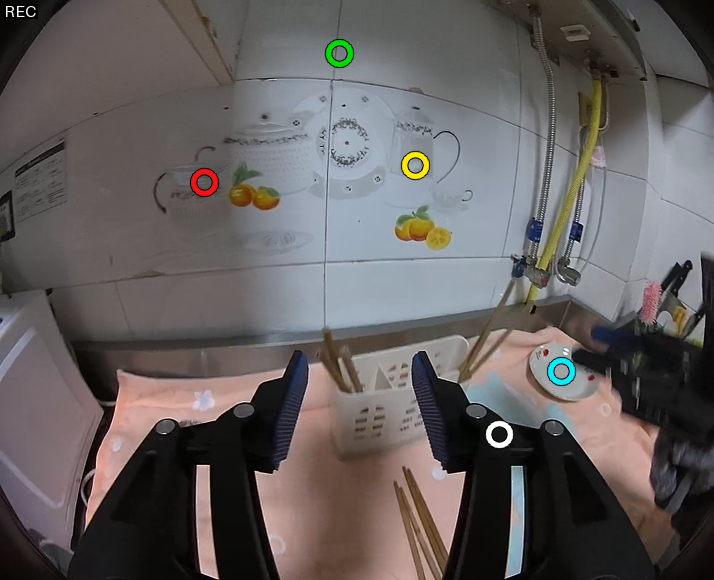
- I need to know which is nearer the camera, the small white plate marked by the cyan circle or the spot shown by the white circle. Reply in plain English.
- Going with the spot shown by the white circle.
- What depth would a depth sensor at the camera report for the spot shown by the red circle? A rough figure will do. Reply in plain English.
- Depth: 11 inches.
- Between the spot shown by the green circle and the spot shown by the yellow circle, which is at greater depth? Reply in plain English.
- The spot shown by the yellow circle is more distant.
